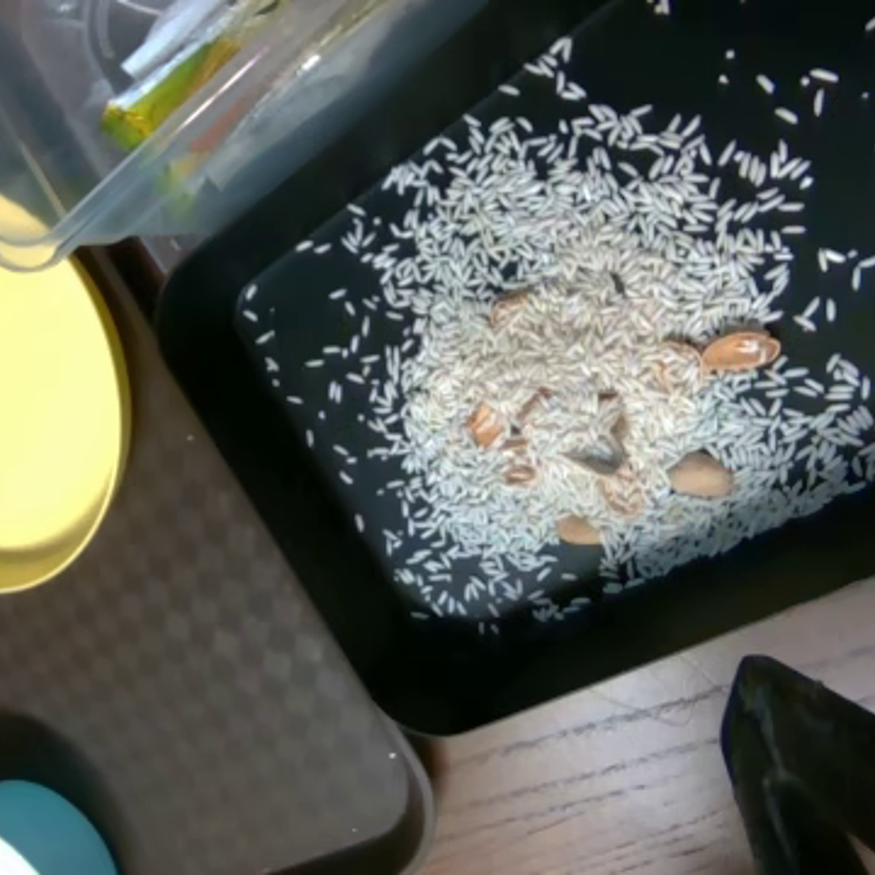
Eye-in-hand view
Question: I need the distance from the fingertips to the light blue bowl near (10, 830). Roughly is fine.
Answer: 34 centimetres.

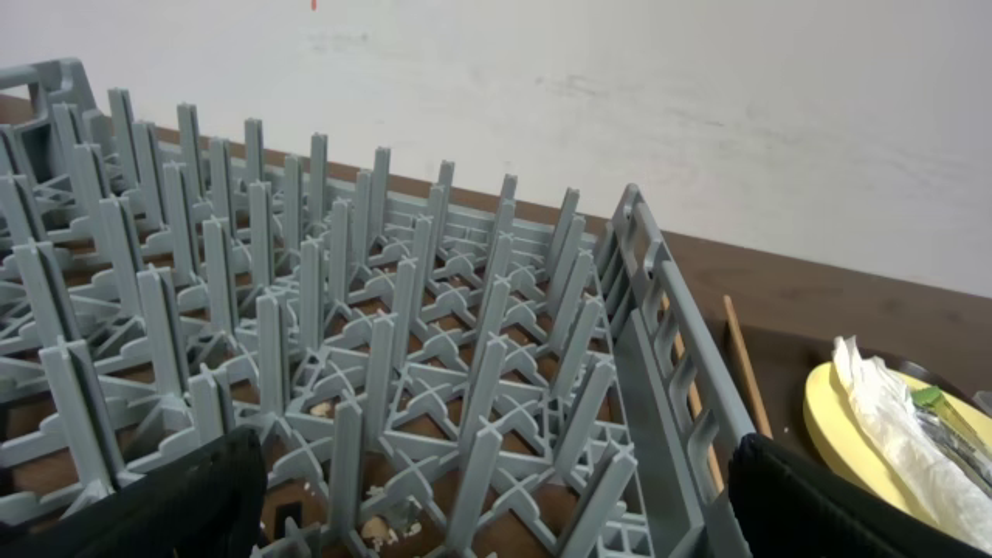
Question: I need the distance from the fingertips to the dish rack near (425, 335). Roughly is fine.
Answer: 26 centimetres.

